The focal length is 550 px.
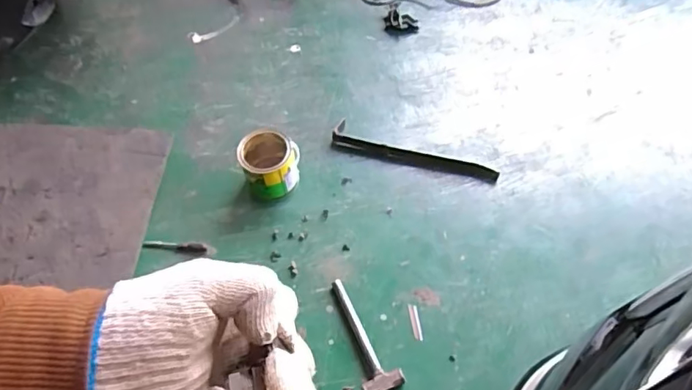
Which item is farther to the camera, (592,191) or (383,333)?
(592,191)

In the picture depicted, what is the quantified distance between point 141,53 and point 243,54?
0.426 meters

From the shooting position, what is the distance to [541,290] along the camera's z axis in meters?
1.485

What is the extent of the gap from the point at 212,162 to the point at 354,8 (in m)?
0.856

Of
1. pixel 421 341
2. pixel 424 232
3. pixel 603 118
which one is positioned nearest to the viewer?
pixel 421 341

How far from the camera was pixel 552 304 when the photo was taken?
146.4cm

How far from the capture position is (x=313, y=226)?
161.5 cm

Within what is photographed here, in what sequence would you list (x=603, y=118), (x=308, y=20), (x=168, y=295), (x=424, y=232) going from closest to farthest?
(x=168, y=295) < (x=424, y=232) < (x=603, y=118) < (x=308, y=20)

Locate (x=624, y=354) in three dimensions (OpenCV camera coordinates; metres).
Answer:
(0.382, 0.219, 0.755)

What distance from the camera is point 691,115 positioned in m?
1.824

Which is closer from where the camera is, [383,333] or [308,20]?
[383,333]

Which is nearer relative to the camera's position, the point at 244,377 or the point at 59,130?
the point at 244,377

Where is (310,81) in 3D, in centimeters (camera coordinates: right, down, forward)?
(-12.4, -39.8, 192.1)

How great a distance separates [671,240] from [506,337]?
565 millimetres

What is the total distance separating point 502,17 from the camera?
2.019 m

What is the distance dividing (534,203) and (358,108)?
648 millimetres

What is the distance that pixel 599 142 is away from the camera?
1.772 m

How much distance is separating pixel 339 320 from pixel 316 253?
0.675 feet

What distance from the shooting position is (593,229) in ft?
5.172

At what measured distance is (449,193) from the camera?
5.452 feet

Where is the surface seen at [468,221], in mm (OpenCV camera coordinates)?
(361, 79, 1617)

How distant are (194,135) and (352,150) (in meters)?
0.524

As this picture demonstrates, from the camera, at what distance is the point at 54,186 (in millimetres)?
1696
